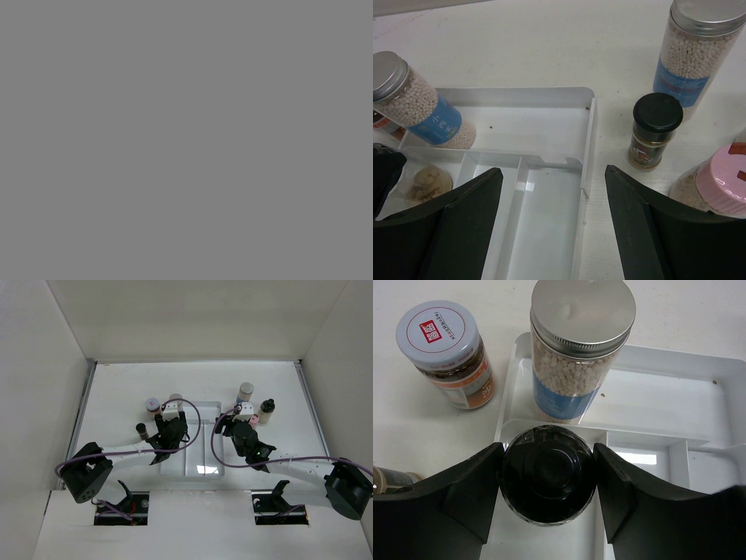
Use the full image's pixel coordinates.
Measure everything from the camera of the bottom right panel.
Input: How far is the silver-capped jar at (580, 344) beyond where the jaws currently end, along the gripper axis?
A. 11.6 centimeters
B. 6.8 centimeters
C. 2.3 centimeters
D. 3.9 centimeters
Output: C
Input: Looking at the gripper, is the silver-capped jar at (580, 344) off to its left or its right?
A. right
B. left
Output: A
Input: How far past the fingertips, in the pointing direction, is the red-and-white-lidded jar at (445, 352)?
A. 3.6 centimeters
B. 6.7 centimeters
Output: B
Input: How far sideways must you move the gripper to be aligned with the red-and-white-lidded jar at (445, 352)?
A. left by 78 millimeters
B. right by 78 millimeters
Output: A
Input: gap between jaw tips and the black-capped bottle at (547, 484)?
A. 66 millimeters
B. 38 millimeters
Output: B
